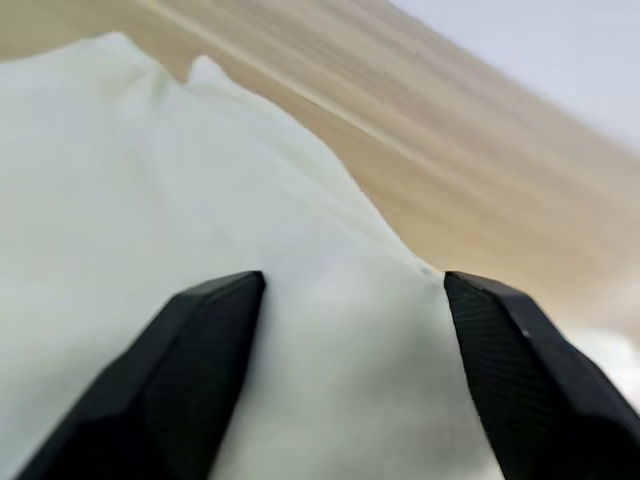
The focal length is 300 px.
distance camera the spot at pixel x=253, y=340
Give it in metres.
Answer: 0.088 metres
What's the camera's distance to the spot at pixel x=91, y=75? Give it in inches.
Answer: 5.3 inches
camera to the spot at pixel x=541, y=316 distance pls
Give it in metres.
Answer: 0.063 metres
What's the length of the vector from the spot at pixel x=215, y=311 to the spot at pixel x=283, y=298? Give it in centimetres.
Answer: 2.8 centimetres
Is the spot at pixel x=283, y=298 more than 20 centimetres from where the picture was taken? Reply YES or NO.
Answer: NO
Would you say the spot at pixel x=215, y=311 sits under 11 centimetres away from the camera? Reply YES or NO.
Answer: YES
